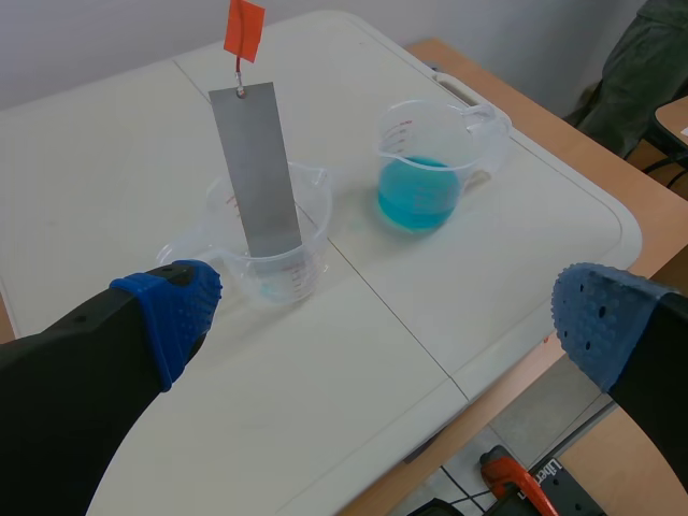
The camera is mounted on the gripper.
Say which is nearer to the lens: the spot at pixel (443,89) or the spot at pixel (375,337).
The spot at pixel (443,89) and the spot at pixel (375,337) differ in depth, and the closer of them is the spot at pixel (375,337).

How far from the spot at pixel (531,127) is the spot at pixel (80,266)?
The distance from the spot at pixel (80,266) to the spot at pixel (531,127) is 83.8 cm.

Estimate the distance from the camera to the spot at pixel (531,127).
Looking through the camera, the spot at pixel (531,127) is about 86.4 cm away.

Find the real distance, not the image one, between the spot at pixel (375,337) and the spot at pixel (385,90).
As the crow flies, the spot at pixel (375,337) to the spot at pixel (385,90) is 33.8 cm.

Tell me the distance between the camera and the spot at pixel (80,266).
The depth of the spot at pixel (80,266) is 37.2 cm.

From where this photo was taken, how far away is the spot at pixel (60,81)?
The camera sees the spot at pixel (60,81) at a depth of 61.1 cm.

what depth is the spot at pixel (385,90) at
The spot at pixel (385,90) is at a depth of 53.0 cm.

